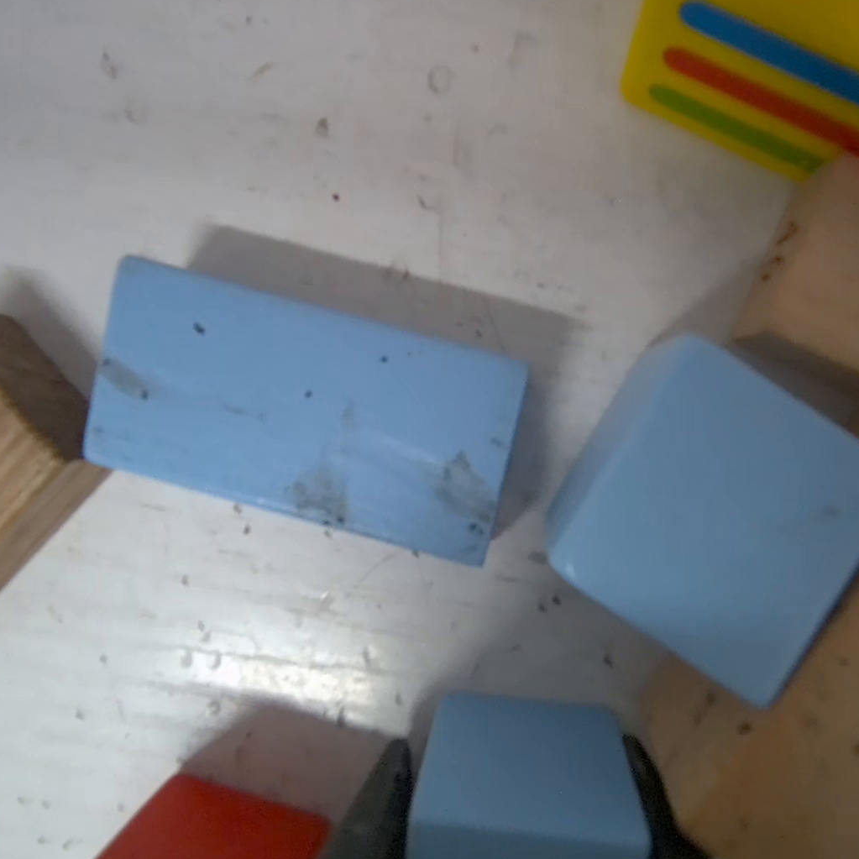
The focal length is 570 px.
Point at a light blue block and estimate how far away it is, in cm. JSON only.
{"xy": [530, 854], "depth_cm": 6.7}
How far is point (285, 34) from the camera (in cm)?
9.1
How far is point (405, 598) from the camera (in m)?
0.097
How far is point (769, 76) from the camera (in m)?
0.071
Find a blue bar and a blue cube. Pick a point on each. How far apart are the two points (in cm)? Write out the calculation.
Blue bar: at (302, 411), depth ≈ 8.0 cm
Blue cube: at (726, 514), depth ≈ 6.4 cm
Difference across the image ≈ 5.5 cm
Depth difference = 8.0 - 6.4 = 1.6 cm
Straight-line distance = √(difference across the image² + depth difference²) = √(5.5² + 1.6²) = 5.7 cm
